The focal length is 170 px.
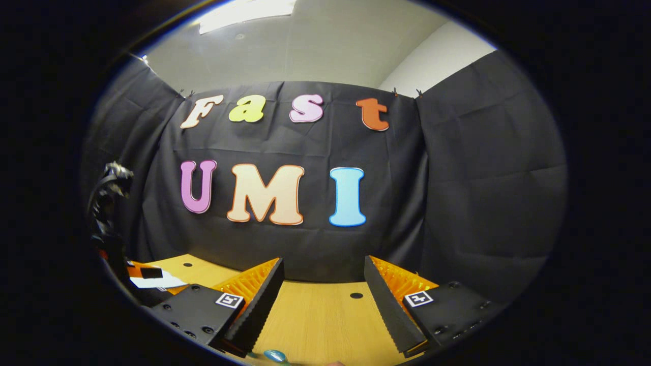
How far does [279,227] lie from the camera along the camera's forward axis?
730 millimetres

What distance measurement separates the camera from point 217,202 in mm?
693

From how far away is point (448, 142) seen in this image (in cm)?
69.8

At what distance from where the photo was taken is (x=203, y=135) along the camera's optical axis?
0.74m

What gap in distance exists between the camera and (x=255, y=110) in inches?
32.61

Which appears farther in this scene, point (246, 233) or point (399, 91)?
point (399, 91)

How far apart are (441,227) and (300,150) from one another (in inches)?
35.35

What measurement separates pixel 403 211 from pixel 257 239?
30.63 inches

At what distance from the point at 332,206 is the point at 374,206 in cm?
20.8

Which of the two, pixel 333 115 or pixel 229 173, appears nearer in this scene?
pixel 229 173

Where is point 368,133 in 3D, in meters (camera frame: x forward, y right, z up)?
(0.871, 0.248, 0.347)

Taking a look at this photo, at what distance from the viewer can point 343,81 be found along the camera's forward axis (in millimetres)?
2020

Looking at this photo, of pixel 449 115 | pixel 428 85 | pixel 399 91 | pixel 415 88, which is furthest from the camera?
pixel 399 91

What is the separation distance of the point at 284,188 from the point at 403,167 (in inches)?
25.68

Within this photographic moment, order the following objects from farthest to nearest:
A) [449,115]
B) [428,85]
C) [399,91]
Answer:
[399,91], [428,85], [449,115]

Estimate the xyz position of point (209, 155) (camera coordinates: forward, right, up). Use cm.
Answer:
(72.4, -63.6, 19.6)

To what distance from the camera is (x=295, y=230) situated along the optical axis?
0.74 meters

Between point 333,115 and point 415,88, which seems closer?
point 333,115

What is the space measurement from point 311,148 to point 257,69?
83.71 inches

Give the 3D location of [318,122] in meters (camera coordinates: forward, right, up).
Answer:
(0.860, -0.040, 0.413)

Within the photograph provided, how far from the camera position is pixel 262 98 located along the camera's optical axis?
33.55 inches

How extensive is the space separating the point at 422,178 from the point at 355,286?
78.2cm

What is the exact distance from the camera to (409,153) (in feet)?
2.81
